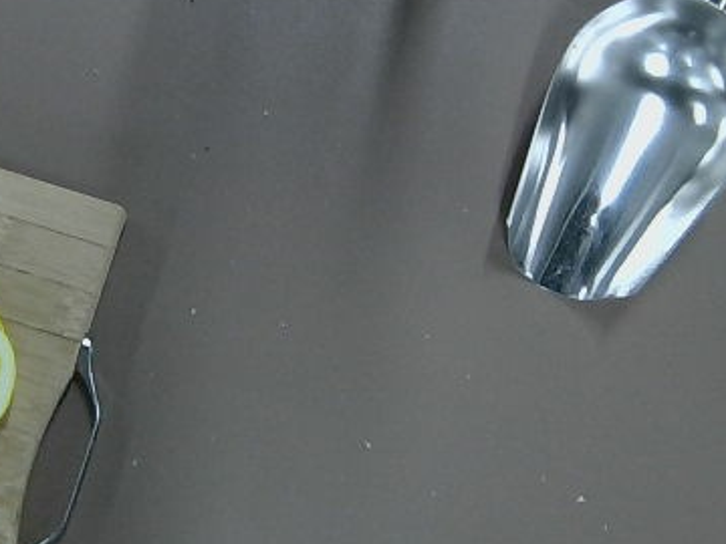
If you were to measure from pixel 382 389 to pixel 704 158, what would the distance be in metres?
0.187

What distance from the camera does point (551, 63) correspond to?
48.1cm

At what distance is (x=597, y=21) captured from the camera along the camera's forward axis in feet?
1.452

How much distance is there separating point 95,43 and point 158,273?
119 millimetres

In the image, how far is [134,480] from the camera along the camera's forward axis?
0.429 m

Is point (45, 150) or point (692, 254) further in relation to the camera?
point (692, 254)

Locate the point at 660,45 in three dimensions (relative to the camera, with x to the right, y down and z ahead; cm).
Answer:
(14.1, -10.8, 45.5)

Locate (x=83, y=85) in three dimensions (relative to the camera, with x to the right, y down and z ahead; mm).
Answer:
(-137, -91, 442)

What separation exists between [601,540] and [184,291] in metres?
0.228

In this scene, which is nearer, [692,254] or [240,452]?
[240,452]

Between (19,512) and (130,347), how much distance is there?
0.285ft

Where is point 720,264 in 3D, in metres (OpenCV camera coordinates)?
(0.176, -0.004, 0.484)

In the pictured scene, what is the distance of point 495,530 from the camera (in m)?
0.453

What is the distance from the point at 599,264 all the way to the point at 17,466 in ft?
0.931

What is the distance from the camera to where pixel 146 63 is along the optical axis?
17.62 inches

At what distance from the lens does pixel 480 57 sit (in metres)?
0.475

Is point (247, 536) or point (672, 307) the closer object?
point (247, 536)

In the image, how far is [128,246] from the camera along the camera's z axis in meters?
0.438

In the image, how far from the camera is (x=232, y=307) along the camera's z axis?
0.443 metres

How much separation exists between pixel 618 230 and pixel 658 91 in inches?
2.73

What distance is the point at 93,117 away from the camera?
0.441m
